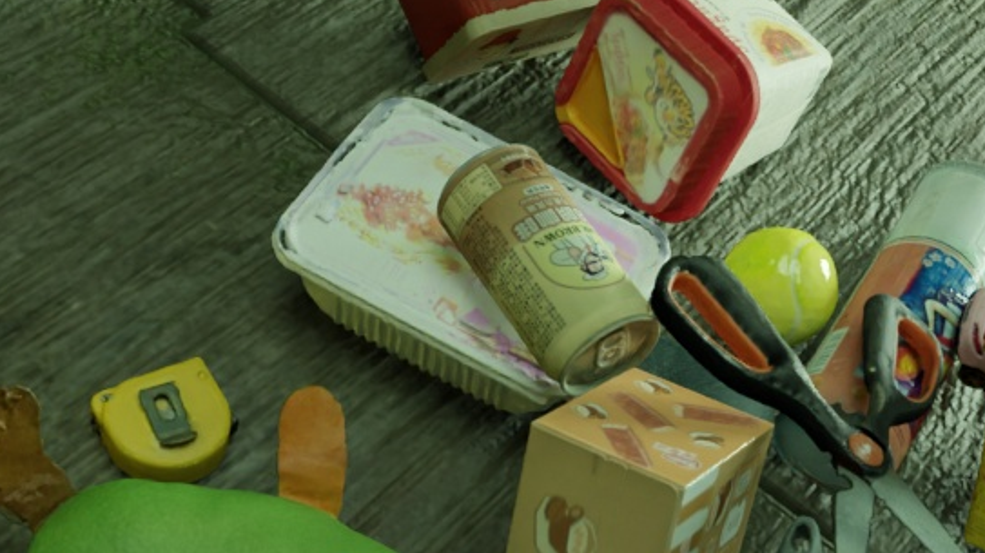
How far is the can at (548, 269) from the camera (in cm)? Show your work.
Edges: (470, 159), (623, 371)
True size ≈ 12.4 cm
Size in pixels = √((623 - 470)² + (371 - 159)²) = 261 px
Focal length ≈ 1660 px
Distance = focal length · true size / size in pixels = 1660 · 12.4 / 261 = 78.9 cm
